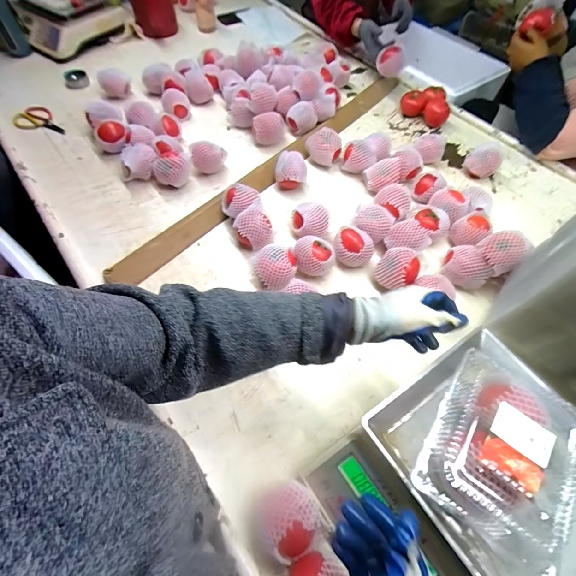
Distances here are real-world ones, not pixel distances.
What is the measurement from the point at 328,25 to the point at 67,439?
1409 millimetres

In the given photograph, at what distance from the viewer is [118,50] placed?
1.174 metres

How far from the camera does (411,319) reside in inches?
14.19

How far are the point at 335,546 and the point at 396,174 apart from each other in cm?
75.4

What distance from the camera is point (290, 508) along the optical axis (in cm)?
40.8

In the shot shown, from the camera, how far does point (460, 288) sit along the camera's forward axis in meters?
0.683

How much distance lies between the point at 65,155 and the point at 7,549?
98.4 centimetres

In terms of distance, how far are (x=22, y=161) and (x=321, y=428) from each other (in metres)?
0.951

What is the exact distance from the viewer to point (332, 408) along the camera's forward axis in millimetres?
547

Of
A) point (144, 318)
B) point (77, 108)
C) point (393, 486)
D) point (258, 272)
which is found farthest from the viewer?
point (77, 108)

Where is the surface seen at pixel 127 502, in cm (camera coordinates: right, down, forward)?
(-9.4, 12.7, 18.4)

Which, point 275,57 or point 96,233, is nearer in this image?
point 96,233

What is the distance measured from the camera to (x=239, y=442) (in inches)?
20.35

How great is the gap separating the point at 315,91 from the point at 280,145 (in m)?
0.180

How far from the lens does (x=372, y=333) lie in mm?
365

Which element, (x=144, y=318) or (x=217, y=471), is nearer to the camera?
(x=144, y=318)

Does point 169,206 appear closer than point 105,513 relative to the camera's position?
No

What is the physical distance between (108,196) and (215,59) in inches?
23.67

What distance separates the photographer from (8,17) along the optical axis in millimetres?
1083

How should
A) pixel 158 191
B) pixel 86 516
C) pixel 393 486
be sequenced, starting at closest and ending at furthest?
pixel 86 516
pixel 393 486
pixel 158 191

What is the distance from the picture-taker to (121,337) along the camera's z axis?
25.3cm

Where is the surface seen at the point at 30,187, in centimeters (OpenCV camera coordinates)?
(-61.4, -24.0, 75.3)

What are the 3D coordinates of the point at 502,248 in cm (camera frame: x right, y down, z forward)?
(41.2, -7.5, 61.2)
